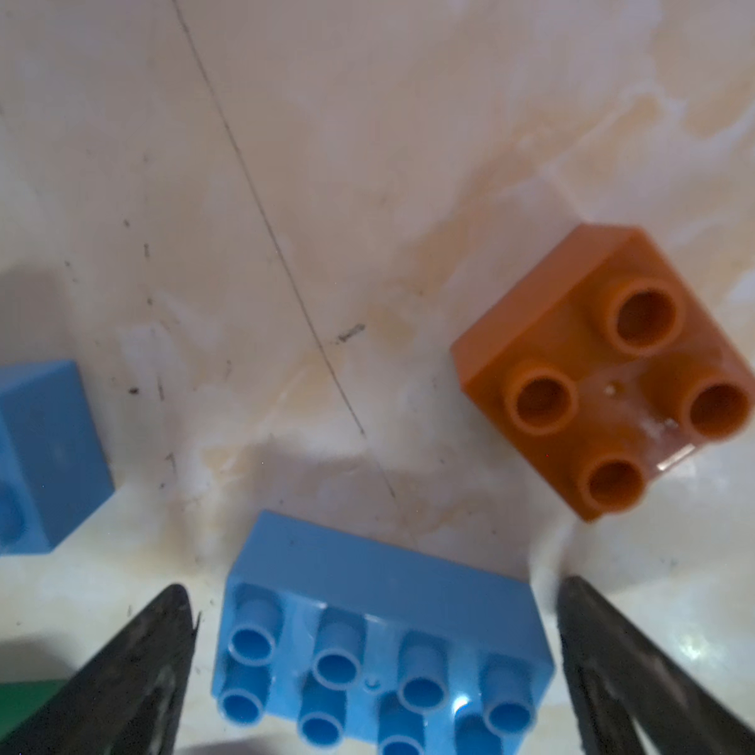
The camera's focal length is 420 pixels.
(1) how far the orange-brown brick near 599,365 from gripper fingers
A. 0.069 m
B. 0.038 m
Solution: A
